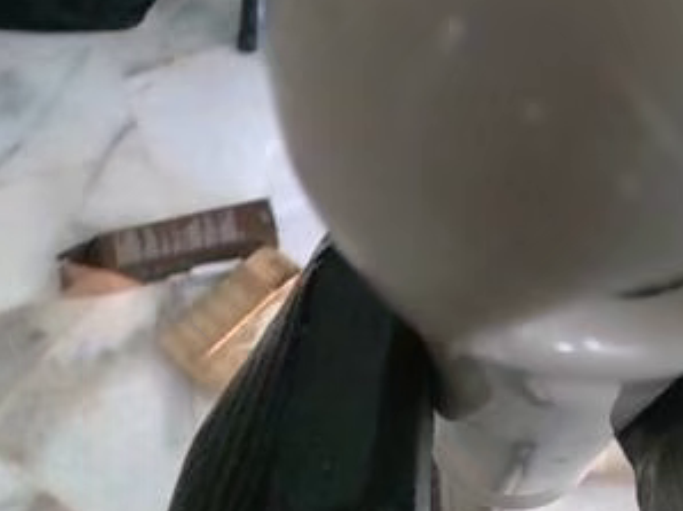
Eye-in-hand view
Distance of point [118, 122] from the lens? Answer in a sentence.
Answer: The camera is separated from point [118, 122] by 107.3 centimetres.
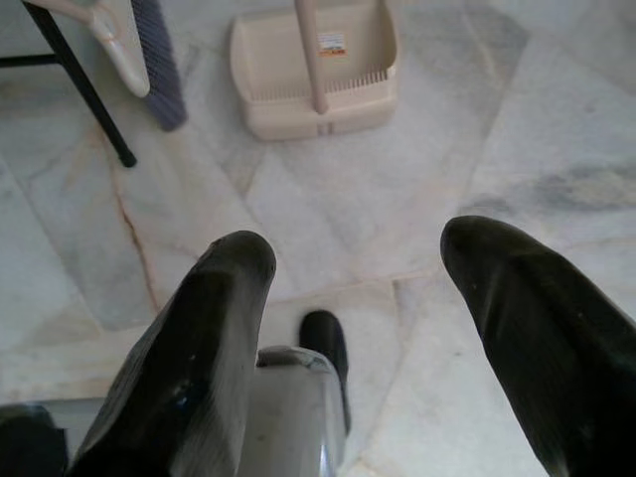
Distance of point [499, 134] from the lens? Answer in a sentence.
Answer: The camera is separated from point [499, 134] by 66.5 centimetres.
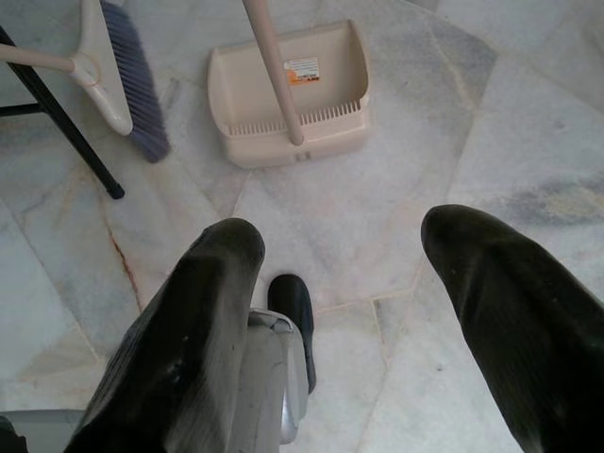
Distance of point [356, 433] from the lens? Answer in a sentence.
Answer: The camera is separated from point [356, 433] by 61.7 centimetres.
